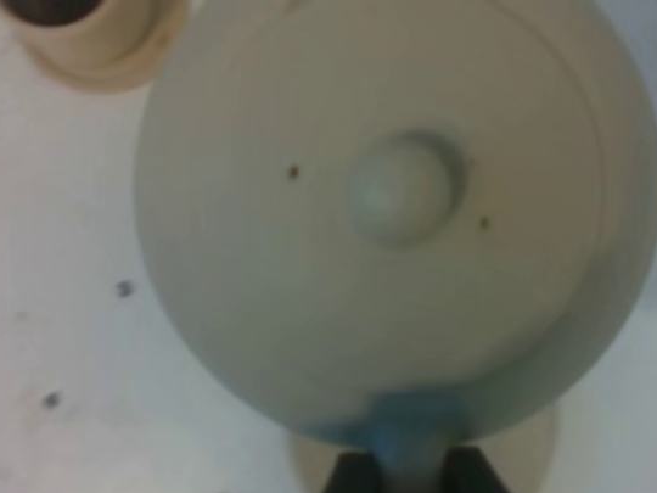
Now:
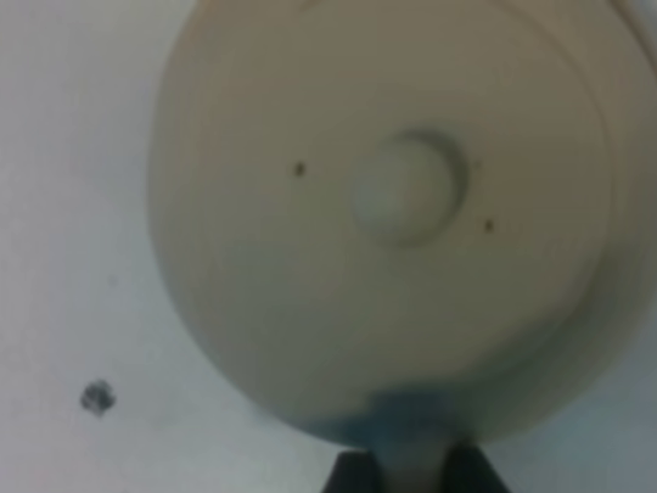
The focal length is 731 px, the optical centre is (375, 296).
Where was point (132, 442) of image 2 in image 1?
out of view
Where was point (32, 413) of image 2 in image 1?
out of view
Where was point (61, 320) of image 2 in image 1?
[201, 463]
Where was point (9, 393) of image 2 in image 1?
out of view
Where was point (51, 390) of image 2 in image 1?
out of view
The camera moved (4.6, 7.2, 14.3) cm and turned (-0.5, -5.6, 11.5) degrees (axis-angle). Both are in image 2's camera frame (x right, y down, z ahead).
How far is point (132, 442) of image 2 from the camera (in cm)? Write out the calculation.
Match in image 1: out of view, so can't triangulate
Depth by eye: about 17.1 cm
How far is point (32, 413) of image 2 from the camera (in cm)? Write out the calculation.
Match in image 1: out of view, so can't triangulate
Depth by eye: about 17.4 cm
